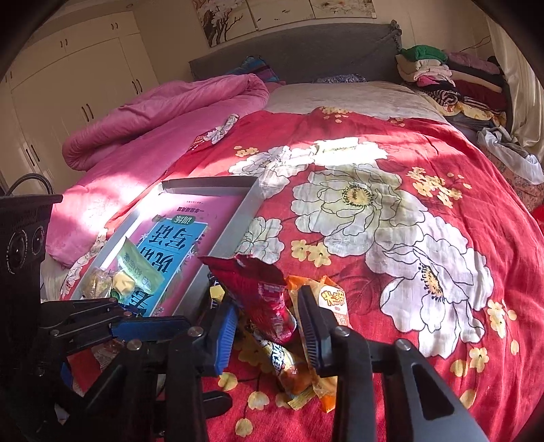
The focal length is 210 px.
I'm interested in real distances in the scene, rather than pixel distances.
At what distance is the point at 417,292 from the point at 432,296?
1.6 cm

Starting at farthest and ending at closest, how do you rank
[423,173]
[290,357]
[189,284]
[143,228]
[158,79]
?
[158,79], [143,228], [423,173], [189,284], [290,357]

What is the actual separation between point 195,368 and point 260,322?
52mm

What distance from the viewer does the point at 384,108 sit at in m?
0.562

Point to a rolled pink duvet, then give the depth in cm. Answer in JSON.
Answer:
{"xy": [163, 112], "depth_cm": 61.3}

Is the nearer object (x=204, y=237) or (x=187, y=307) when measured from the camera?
(x=187, y=307)

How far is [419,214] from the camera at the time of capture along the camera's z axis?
0.181 meters

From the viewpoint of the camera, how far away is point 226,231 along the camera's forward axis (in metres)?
0.225

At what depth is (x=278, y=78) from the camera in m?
1.529

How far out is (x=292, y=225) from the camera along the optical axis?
0.243 metres

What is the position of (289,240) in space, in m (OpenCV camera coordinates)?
(0.021, 0.003, 0.226)

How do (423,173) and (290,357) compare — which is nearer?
(290,357)

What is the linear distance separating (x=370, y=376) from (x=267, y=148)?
1.469 ft

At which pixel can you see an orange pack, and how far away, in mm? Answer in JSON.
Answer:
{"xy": [335, 302], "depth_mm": 138}

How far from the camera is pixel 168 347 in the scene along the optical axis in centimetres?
6.4

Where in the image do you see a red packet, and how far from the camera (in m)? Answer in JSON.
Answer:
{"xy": [263, 294], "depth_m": 0.084}

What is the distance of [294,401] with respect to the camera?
0.116 meters

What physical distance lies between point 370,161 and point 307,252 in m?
0.202

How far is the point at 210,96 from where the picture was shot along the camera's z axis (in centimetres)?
68.3

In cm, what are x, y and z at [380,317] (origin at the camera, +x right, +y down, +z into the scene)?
(8.7, 6.2, 13.9)
